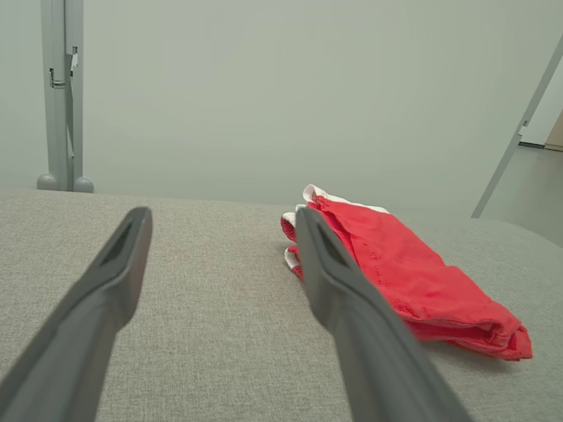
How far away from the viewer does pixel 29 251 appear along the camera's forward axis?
0.27 m

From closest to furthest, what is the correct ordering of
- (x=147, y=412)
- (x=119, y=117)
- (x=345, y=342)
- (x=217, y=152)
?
(x=345, y=342), (x=147, y=412), (x=119, y=117), (x=217, y=152)

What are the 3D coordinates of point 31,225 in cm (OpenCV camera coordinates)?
(-23.9, 1.5, 30.9)

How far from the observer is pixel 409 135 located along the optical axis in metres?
0.80

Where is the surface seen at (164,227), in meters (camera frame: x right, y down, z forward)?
(-0.121, 0.018, 0.364)

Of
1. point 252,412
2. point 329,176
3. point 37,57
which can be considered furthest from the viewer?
point 329,176

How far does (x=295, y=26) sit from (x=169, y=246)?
0.49 meters

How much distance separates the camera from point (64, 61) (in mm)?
552

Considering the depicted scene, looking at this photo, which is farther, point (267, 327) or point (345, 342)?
point (267, 327)

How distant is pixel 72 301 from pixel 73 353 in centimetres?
1.2

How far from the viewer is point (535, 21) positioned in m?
0.75

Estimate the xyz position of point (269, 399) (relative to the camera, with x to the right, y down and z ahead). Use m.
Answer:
(-0.007, 0.117, 0.228)

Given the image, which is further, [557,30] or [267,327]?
[557,30]

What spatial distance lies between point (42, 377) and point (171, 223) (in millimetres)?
335

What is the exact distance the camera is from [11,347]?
19.7 cm

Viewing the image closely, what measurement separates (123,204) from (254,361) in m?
0.25

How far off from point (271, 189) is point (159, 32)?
0.38m

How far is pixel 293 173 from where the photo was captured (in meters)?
0.78

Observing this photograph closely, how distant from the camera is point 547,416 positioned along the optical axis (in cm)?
28.6

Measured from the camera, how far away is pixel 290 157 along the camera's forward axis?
759mm

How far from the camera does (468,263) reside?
45.9 cm

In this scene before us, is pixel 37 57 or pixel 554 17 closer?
pixel 37 57

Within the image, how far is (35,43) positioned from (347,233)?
0.58 m
